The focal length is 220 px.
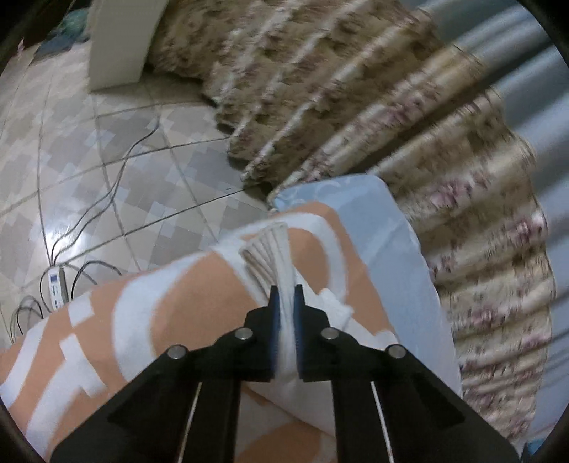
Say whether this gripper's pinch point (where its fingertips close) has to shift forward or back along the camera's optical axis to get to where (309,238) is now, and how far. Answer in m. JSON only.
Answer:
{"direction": "forward", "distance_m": 0.086}

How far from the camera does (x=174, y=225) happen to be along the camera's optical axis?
725 mm

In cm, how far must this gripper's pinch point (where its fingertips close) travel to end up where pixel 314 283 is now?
7.6

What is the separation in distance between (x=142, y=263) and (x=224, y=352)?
2.326 ft

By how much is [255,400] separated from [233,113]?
110.0cm

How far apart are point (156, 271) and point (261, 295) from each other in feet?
0.254

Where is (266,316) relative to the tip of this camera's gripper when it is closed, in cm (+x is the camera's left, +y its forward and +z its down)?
(0.9, -3.7, 0.2)

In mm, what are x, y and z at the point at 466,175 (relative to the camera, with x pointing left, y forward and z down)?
(-460, 401, -150)

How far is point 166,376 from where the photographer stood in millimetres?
52

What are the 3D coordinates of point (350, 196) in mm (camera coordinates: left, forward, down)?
(-91, 298, -54)

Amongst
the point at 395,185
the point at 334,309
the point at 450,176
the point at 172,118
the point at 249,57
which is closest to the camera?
the point at 334,309

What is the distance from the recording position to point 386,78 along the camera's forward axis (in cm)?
46.4

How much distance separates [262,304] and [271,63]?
35.87 inches

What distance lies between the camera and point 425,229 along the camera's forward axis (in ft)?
1.802

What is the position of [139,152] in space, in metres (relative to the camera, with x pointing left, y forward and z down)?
(0.614, 0.726, -0.341)

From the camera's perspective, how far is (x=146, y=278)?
123 millimetres

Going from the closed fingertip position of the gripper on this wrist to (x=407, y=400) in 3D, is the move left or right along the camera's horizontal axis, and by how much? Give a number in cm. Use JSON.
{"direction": "right", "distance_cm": 3.6}

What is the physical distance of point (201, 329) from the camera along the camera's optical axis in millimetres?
124

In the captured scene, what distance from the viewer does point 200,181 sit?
0.849m

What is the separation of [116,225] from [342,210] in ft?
2.405

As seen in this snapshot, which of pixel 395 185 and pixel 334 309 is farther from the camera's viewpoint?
pixel 395 185

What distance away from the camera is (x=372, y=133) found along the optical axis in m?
0.512

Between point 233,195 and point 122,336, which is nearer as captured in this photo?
point 122,336

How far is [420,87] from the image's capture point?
1.204ft

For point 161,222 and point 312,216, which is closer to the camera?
point 312,216

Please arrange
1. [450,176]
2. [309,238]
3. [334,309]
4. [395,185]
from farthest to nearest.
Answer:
[395,185] → [450,176] → [309,238] → [334,309]

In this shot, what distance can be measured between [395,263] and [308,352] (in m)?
0.288
